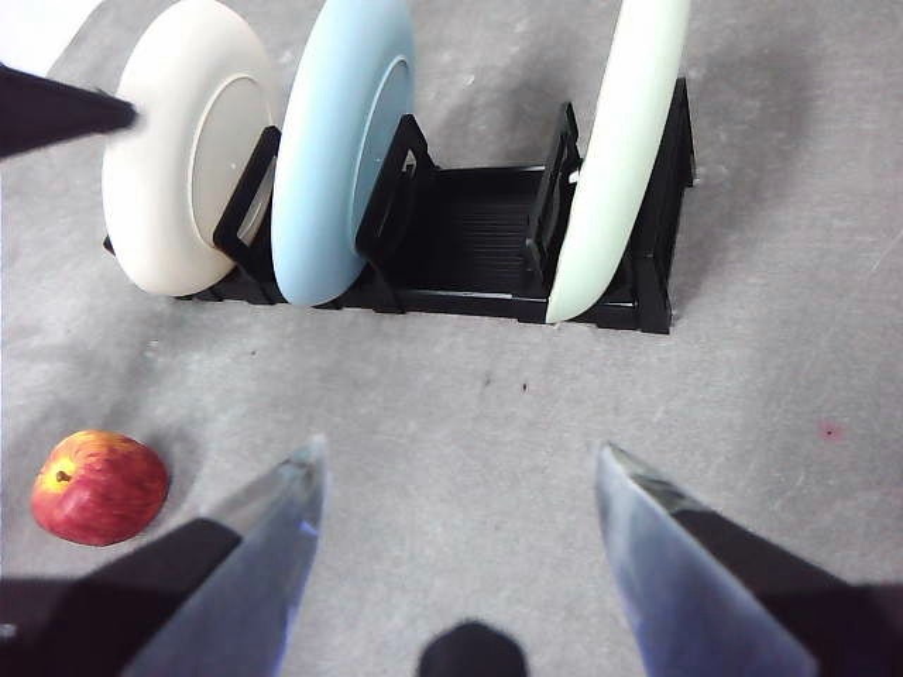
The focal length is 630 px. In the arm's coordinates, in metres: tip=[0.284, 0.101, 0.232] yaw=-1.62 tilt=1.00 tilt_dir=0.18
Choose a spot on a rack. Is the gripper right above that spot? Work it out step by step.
Rack: pixel (466, 226)
Where the gripper would land: (606, 633)
Gap right in the image ~ -0.065 m
Gap up in the image ~ 0.266 m
Image right, in the arm's axes = (cos(yaw), sin(yaw)) = (cos(-1.62), sin(-1.62)) = (-0.049, -0.999)
Image up, in the arm's axes = (-sin(yaw), cos(yaw)) = (0.999, -0.049)
Move = gap right * image right + gap up * image up = -0.065 * (-0.049, -0.999) + 0.266 * (0.999, -0.049) = (0.269, 0.052) m
New position = tip + move = (0.284, 0.101) + (0.269, 0.052) = (0.553, 0.153) m
Distance to move = sqrt(0.269**2 + 0.052**2) = 0.274 m
Lined up (within 0.02 m)? 0.274 >= 0.02, so no
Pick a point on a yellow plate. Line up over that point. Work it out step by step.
Yellow plate: pixel (177, 169)
Where the gripper would land: (606, 633)
Gap right in the image ~ -0.208 m
Gap up in the image ~ 0.244 m
Image right, in the arm's axes = (cos(yaw), sin(yaw)) = (cos(-1.62), sin(-1.62)) = (-0.049, -0.999)
Image up, in the arm's axes = (-sin(yaw), cos(yaw)) = (0.999, -0.049)
Move = gap right * image right + gap up * image up = -0.208 * (-0.049, -0.999) + 0.244 * (0.999, -0.049) = (0.254, 0.196) m
New position = tip + move = (0.284, 0.101) + (0.254, 0.196) = (0.538, 0.297) m
Distance to move = sqrt(0.254**2 + 0.196**2) = 0.321 m
Lined up before moving (within 0.02 m)? 0.321 >= 0.02, so no
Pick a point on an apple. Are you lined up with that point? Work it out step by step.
Apple: pixel (96, 487)
Where the gripper would land: (606, 633)
Gap right in the image ~ -0.296 m
Gap up in the image ~ 0.089 m
Image right, in the arm's axes = (cos(yaw), sin(yaw)) = (cos(-1.62), sin(-1.62)) = (-0.049, -0.999)
Image up, in the arm's axes = (-sin(yaw), cos(yaw)) = (0.999, -0.049)
Move = gap right * image right + gap up * image up = -0.296 * (-0.049, -0.999) + 0.089 * (0.999, -0.049) = (0.103, 0.291) m
New position = tip + move = (0.284, 0.101) + (0.103, 0.291) = (0.387, 0.392) m
Distance to move = sqrt(0.103**2 + 0.291**2) = 0.309 m
Lined up (within 0.02 m)? 0.309 >= 0.02, so no
